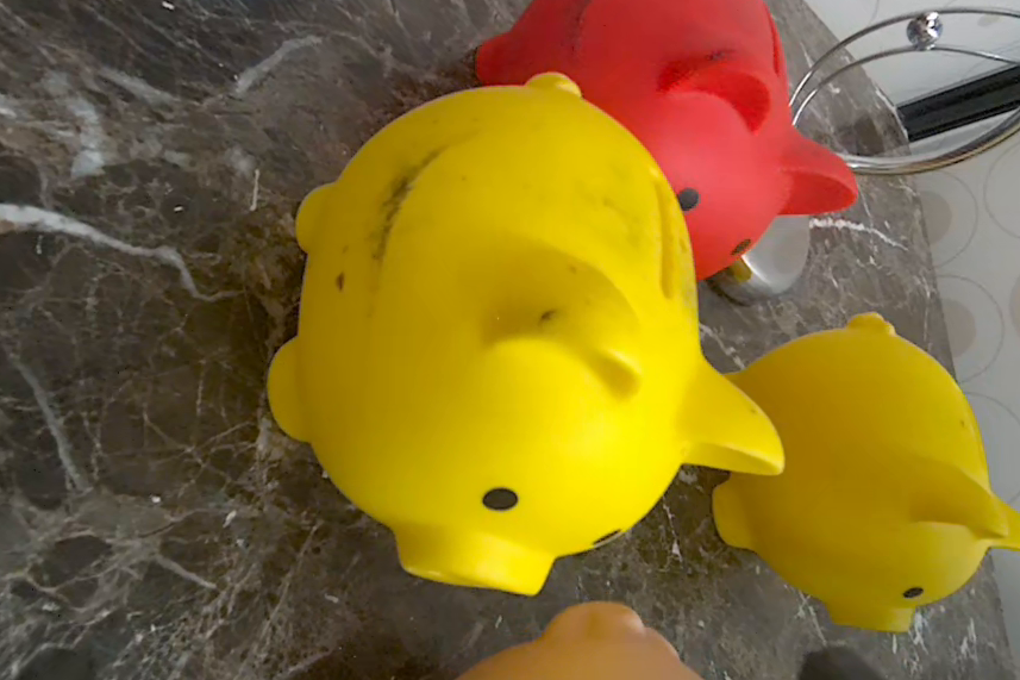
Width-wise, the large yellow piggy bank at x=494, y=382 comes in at 99 mm.
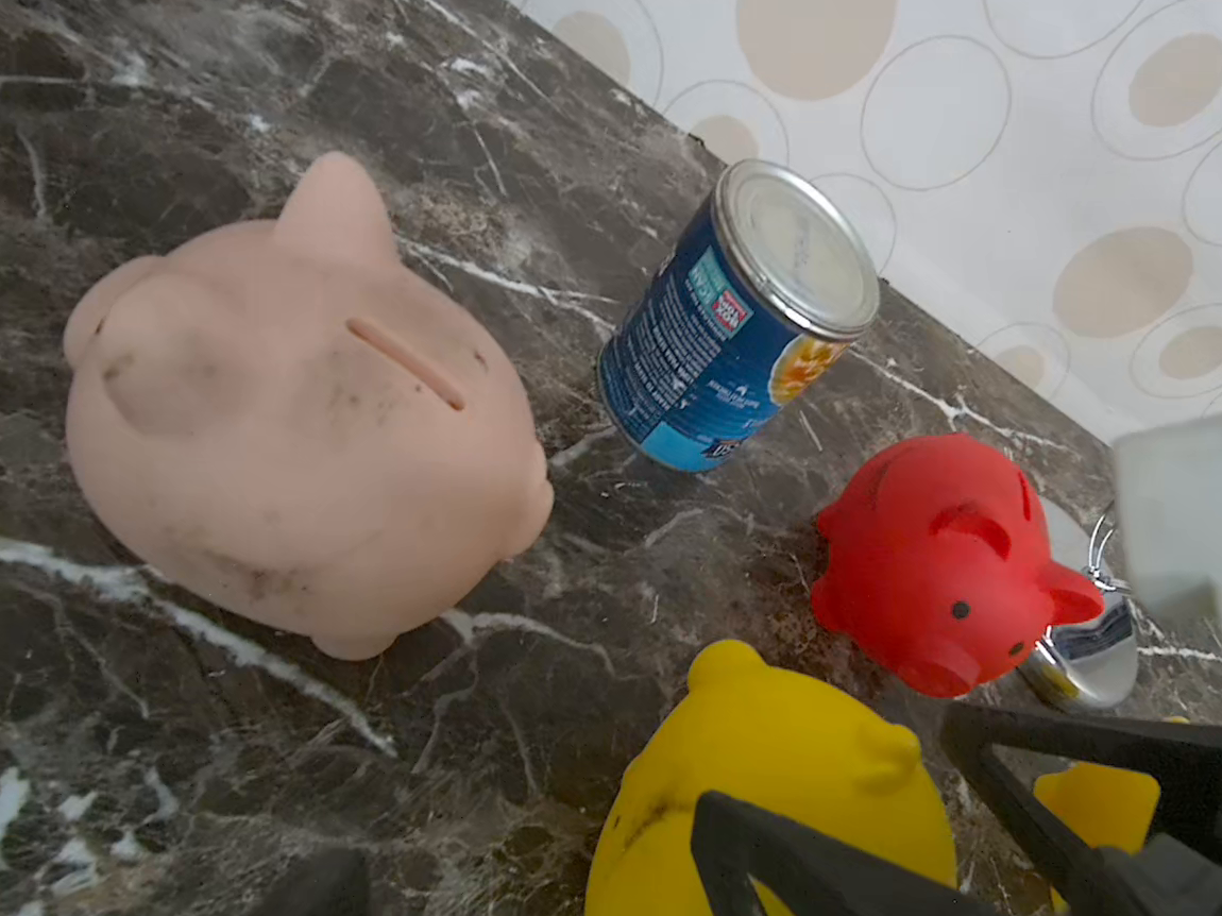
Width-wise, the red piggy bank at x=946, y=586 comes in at 108 mm.
